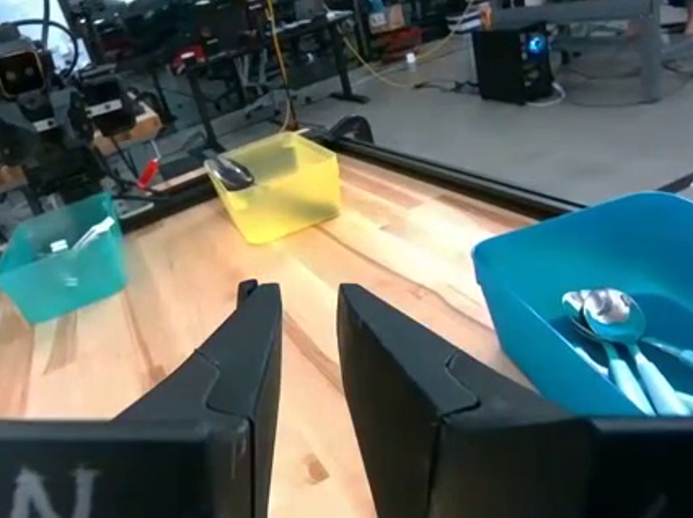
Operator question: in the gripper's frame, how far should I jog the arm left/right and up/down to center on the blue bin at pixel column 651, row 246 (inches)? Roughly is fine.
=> In the gripper's own frame, pointing the fingers straight at the blue bin at pixel column 651, row 246 calls for a shift of 9 in to the right and 3 in down.
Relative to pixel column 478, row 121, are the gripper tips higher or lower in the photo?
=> The gripper tips are lower in the photo.
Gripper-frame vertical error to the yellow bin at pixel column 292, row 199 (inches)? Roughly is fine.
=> The up/down move of the end effector in its own frame that lines it up with the yellow bin at pixel column 292, row 199 is 4 in down.
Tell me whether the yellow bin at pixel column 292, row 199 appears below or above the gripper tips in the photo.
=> The yellow bin at pixel column 292, row 199 appears above the gripper tips in the photo.
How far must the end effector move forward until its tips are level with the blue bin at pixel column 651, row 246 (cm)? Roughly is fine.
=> 20 cm more.
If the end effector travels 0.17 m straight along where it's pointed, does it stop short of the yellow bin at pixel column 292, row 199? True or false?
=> True.
